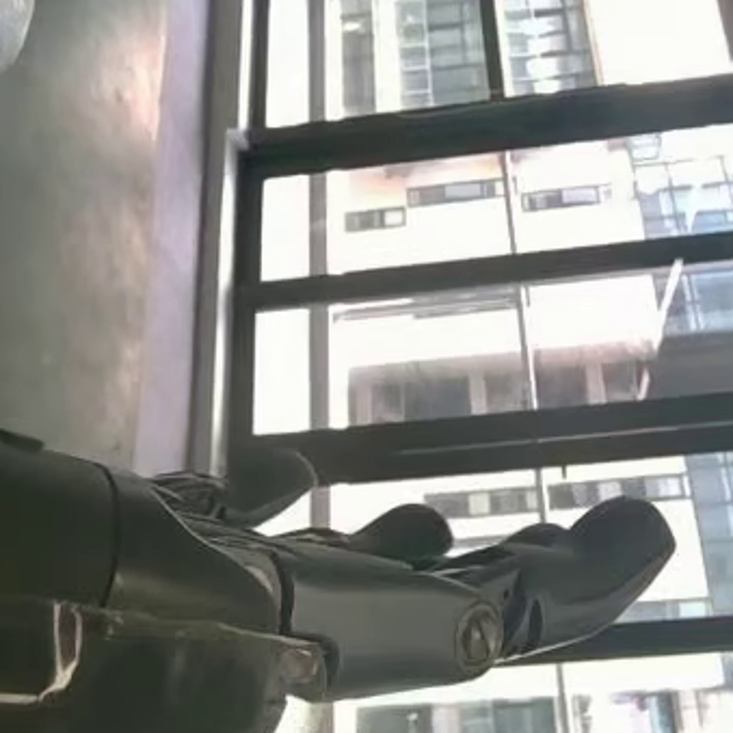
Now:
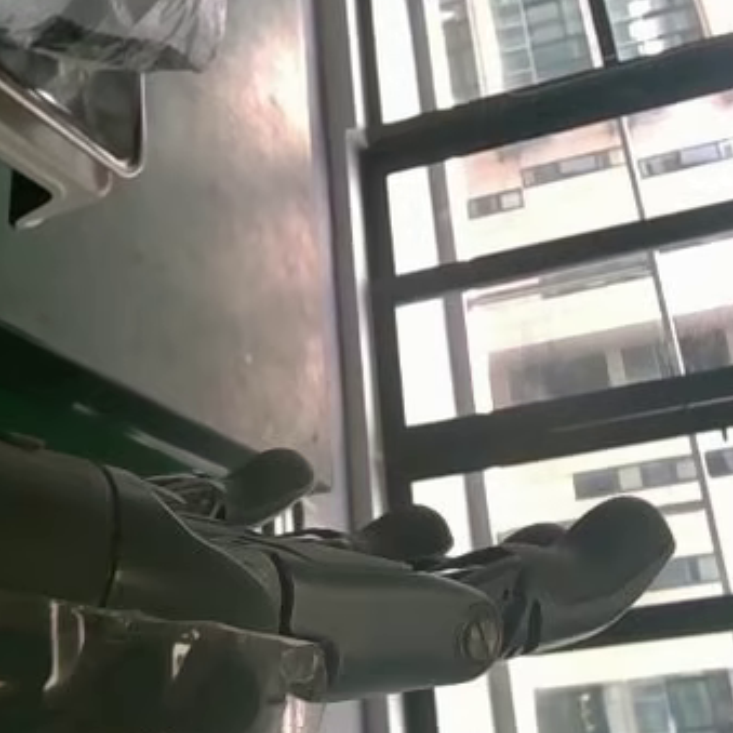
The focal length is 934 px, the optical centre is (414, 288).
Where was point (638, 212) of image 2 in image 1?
[511, 247]
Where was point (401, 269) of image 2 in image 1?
[267, 275]
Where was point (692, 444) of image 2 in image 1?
[538, 477]
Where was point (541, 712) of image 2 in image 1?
[363, 730]
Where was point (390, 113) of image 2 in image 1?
[275, 118]
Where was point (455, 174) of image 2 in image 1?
[337, 185]
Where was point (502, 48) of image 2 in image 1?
[403, 66]
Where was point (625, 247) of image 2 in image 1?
[499, 278]
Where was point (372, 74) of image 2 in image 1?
[261, 77]
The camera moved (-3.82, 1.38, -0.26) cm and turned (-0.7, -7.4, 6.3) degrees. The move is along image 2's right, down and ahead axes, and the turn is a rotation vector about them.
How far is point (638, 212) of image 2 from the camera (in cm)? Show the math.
Match in image 1: (511, 247)
Lens distortion: small
With the camera's turn undone = (511, 247) rotated by (0.7, 7.4, -6.3) degrees = (629, 217)
Disparity in x = 629 - 638 = -9 px, too small to triangulate
Depth: about 295.9 cm
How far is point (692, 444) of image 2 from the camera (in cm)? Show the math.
Match in image 1: (538, 477)
Lens distortion: small
With the camera's turn undone = (538, 477) rotated by (0.7, 7.4, -6.3) degrees = (683, 448)
Disparity in x = 683 - 692 = -9 px, too small to triangulate
Depth: about 273.3 cm
